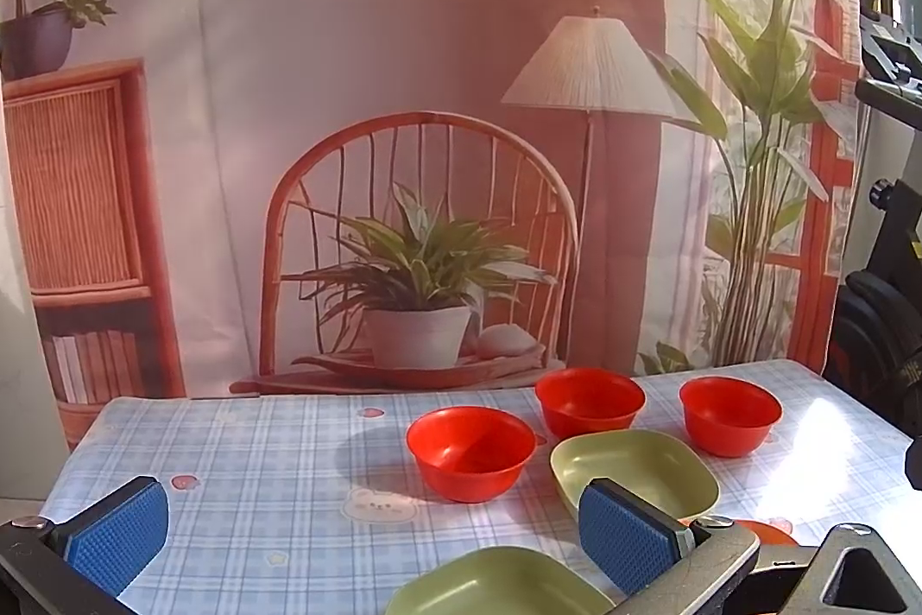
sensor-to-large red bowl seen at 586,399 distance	0.709 metres.
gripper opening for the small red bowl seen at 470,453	0.114 metres.
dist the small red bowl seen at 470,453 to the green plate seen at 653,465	0.190 metres.
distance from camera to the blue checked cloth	0.586 metres.
